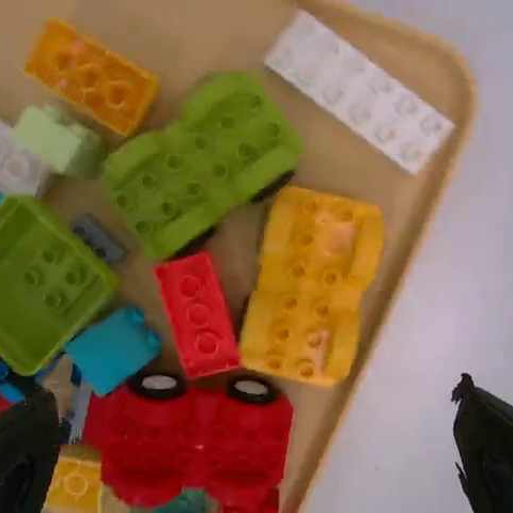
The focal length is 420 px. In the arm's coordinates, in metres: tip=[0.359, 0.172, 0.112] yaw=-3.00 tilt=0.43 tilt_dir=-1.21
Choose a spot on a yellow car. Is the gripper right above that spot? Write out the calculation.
Yellow car: at (310, 284)
Spot straight below the gripper: (279, 321)
Gap right in the picture ≈ 0.015 m
Gap up in the picture ≈ 0.017 m
Picture right, in the arm's axes = (cos(yaw), sin(yaw)) = (cos(-3.00), sin(-3.00)) = (-0.990, -0.141)
Picture up, in the arm's axes = (-sin(yaw), cos(yaw)) = (0.141, -0.990)
Move = gap right × picture right + gap up × picture up = 0.015 × (-0.990, -0.141) + 0.017 × (0.141, -0.990) = (-0.012, -0.019) m
Goal = tip + move = (0.359, 0.172) + (-0.012, -0.019) = (0.347, 0.153) m
Length of the move = √((-0.012)² + (-0.019)²) = 0.022 m
Lined up (within 0.02 m)? 0.022 ≥ 0.02, so no
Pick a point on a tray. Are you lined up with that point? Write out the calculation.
Tray: at (226, 33)
Spot straight below the gripper: (279, 321)
Gap right in the picture ≈ -0.029 m
Gap up in the picture ≈ 0.149 m
Picture right, in the arm's axes = (cos(yaw), sin(yaw)) = (cos(-3.00), sin(-3.00)) = (-0.990, -0.141)
Picture up, in the arm's axes = (-sin(yaw), cos(yaw)) = (0.141, -0.990)
Move = gap right × picture right + gap up × picture up = -0.029 × (-0.990, -0.141) + 0.149 × (0.141, -0.990) = (0.050, -0.143) m
Goal = tip + move = (0.359, 0.172) + (0.050, -0.143) = (0.409, 0.029) m
Length of the move = √(0.050² + (-0.143)²) = 0.151 m
Lined up (within 0.02 m)? 0.151 ≥ 0.02, so no
